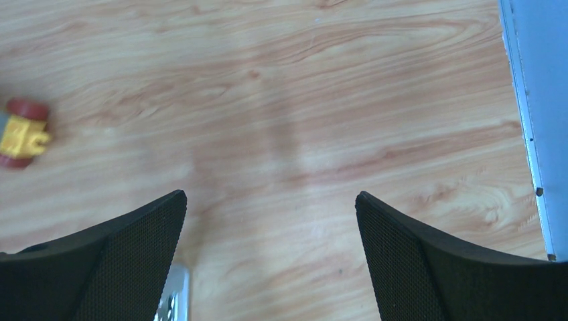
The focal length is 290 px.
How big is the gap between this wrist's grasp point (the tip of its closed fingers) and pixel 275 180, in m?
0.143

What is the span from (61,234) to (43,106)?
4.91 inches

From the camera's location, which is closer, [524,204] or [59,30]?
[59,30]

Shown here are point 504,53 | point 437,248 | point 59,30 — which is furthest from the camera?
point 504,53

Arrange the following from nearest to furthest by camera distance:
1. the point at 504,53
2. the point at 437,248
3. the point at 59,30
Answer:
the point at 437,248 < the point at 59,30 < the point at 504,53

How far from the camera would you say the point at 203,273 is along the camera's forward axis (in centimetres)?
29.2

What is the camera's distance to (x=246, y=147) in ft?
0.946

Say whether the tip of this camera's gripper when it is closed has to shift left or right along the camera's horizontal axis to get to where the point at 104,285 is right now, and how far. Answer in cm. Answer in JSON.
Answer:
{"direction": "left", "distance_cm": 4.5}

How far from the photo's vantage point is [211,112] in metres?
0.285

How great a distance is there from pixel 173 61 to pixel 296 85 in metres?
0.123

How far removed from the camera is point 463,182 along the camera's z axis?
0.304 meters

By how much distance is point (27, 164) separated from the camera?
269 mm

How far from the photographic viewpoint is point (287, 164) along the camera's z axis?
0.957 ft

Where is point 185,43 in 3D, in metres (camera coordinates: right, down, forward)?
(-0.094, -0.112, 0.280)

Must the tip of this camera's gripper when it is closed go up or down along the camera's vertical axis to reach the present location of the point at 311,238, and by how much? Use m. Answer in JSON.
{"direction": "down", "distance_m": 0.063}

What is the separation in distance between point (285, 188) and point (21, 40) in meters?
0.288

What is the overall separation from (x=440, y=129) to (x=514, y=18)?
0.150 meters

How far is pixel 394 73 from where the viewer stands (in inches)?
11.54

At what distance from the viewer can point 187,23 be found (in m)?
0.279

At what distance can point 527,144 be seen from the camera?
322 millimetres

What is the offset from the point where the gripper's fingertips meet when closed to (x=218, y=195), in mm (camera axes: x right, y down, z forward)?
(-58, 17, 140)

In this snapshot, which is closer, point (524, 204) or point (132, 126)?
point (132, 126)

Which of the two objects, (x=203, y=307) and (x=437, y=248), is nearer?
(x=437, y=248)

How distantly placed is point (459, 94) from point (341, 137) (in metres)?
0.132

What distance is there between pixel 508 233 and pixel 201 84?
1.180ft

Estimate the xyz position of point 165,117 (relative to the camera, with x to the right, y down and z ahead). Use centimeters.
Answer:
(-11.3, -4.1, 28.2)

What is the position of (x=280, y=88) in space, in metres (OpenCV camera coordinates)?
(-0.001, -0.070, 0.287)
